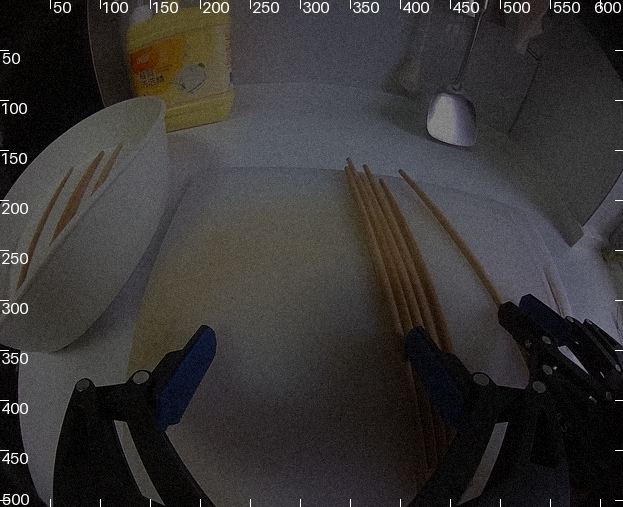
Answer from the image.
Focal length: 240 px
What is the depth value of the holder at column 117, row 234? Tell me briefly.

Depth: 4.1 inches.

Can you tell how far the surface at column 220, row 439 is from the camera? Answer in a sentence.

It's roughly 3.4 inches from the lens.

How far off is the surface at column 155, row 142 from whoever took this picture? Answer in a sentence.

The depth is 4.8 inches.

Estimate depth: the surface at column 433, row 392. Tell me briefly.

Approximately 3.0 inches.

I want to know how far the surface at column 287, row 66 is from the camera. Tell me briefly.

Somewhere near 10.6 inches.

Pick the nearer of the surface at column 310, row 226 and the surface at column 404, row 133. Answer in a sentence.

The closer one is the surface at column 310, row 226.

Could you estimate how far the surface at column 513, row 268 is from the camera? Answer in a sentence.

I'd say 6.2 inches.

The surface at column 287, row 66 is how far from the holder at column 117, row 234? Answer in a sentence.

My estimate is 13.0 inches.

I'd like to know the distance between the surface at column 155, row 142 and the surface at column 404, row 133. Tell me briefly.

Straight line: 12.3 inches.

